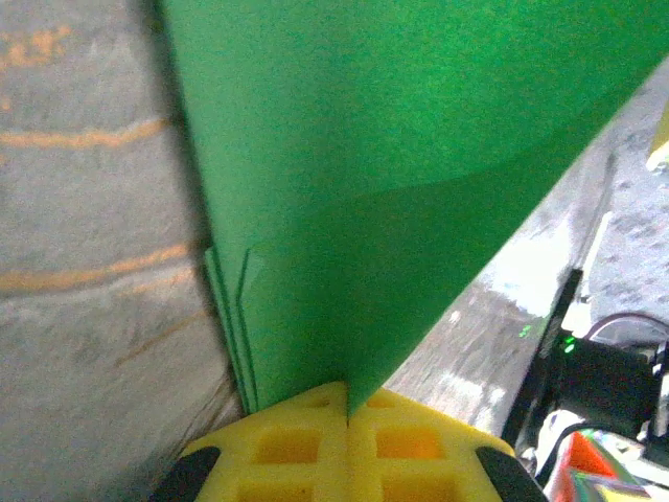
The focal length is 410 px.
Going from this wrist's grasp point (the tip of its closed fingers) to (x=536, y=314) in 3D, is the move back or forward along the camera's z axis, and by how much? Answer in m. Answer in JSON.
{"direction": "forward", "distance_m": 0.187}

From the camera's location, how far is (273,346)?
7.6 cm

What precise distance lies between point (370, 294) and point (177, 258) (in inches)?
1.64

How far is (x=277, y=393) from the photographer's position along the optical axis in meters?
0.080

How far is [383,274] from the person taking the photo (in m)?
0.088

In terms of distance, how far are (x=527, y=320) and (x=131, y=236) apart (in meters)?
0.255

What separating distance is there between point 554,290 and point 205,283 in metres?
0.319

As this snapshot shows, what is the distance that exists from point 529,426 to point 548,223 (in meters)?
0.143

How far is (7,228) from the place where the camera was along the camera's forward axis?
1.73 inches

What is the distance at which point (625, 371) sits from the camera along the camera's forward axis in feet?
0.953

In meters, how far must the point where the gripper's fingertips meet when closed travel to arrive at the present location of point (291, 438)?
0.024

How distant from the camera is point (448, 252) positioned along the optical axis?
3.47 inches

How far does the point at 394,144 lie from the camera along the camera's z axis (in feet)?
0.279

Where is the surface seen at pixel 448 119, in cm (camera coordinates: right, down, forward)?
(2.4, -2.9, 9.1)

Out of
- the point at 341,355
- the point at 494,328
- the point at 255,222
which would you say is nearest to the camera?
the point at 255,222

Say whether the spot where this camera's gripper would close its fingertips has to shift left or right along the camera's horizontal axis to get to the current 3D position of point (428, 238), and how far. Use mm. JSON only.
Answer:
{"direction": "right", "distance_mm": 18}

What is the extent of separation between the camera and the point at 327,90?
2.80 inches

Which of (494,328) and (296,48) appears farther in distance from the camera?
(494,328)

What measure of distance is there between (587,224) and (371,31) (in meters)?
0.410

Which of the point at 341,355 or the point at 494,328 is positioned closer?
the point at 341,355

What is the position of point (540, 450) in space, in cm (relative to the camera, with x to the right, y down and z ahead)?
(15.5, 15.3, 31.3)

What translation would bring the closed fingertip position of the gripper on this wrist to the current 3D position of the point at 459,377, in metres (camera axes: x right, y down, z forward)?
(0.049, 0.018, 0.079)

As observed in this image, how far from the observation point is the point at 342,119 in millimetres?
75

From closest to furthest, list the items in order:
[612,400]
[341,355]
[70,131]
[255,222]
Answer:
[70,131], [255,222], [341,355], [612,400]

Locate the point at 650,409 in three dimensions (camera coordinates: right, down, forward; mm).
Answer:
(212, 108, 277)

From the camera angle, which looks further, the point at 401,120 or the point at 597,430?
the point at 597,430

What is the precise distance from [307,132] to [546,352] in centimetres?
30.4
